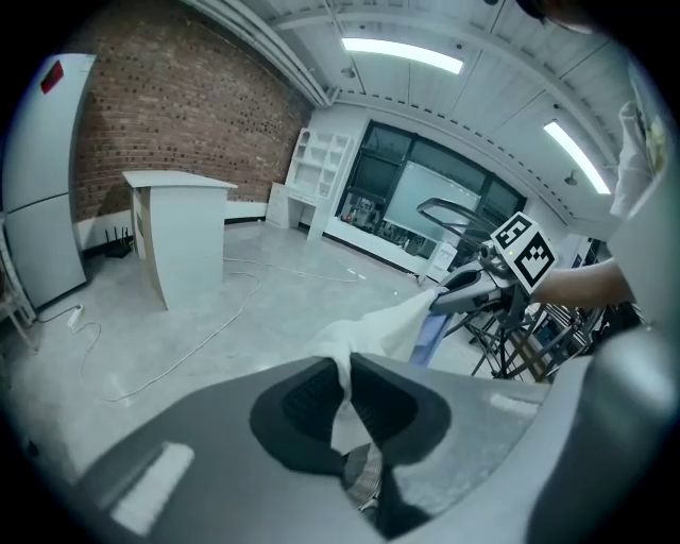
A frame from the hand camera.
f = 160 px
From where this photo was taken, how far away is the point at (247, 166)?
The camera is 1918 millimeters from the point at (247, 166).
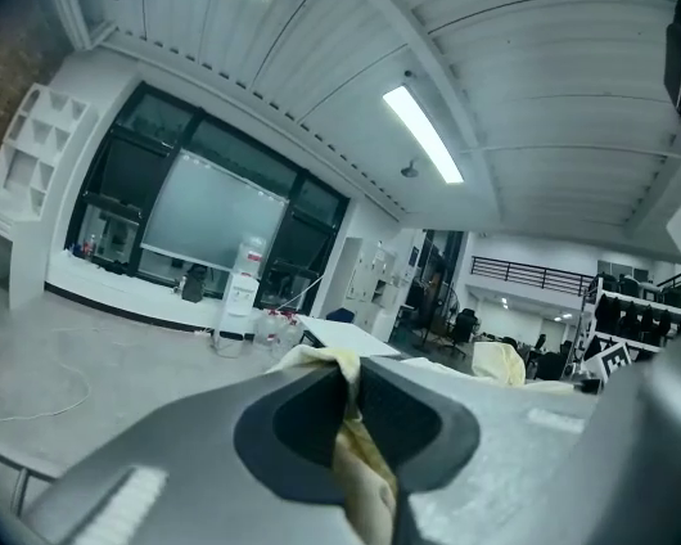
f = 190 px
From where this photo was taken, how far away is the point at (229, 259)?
The camera is 2385 millimeters from the point at (229, 259).
